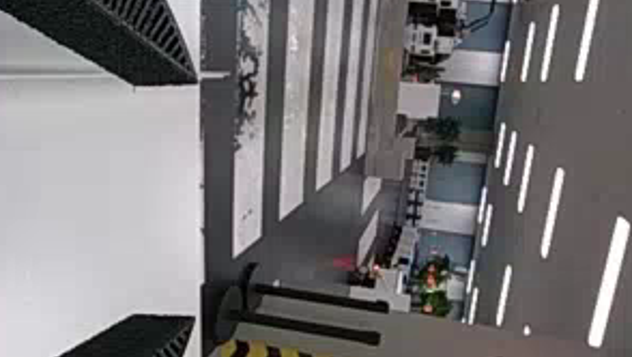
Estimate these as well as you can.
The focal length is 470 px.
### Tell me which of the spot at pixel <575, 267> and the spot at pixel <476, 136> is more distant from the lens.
The spot at pixel <476, 136>.

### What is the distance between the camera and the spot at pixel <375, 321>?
9.9 ft.

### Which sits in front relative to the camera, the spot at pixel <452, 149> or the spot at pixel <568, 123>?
The spot at pixel <568, 123>.

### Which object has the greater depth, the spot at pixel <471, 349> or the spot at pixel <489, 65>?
The spot at pixel <489, 65>.

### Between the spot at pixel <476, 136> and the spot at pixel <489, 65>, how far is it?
6.9 ft.

